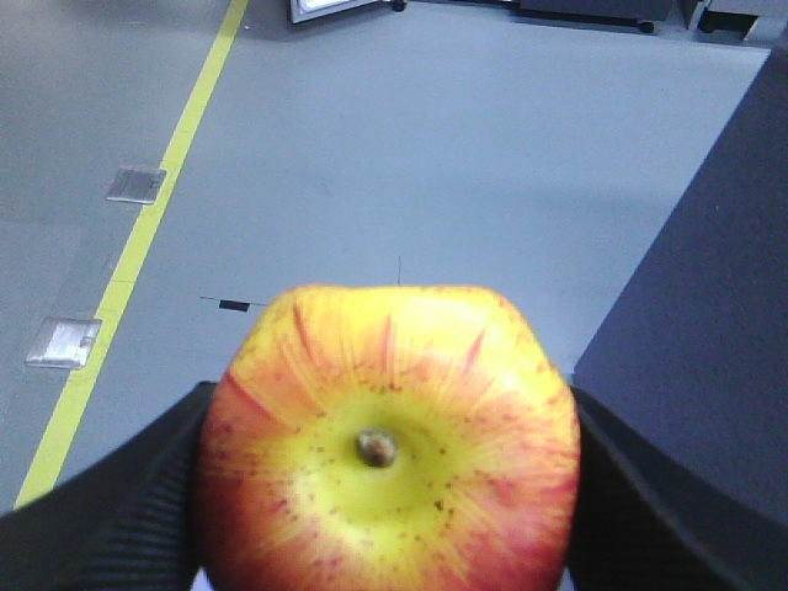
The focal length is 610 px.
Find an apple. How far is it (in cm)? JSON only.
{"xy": [389, 440], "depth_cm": 10.2}
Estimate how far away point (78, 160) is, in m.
1.552
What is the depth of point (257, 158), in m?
1.582
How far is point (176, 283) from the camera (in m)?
1.342
